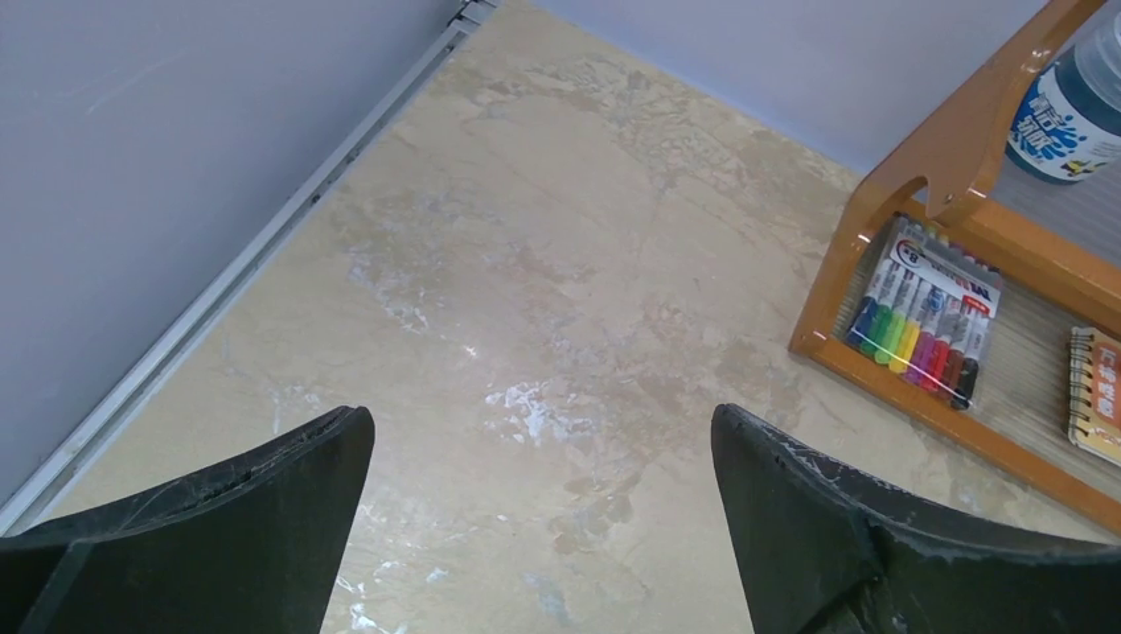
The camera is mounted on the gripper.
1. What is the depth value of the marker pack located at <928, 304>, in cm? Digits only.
43.6
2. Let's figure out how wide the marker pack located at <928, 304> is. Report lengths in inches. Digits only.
4.0
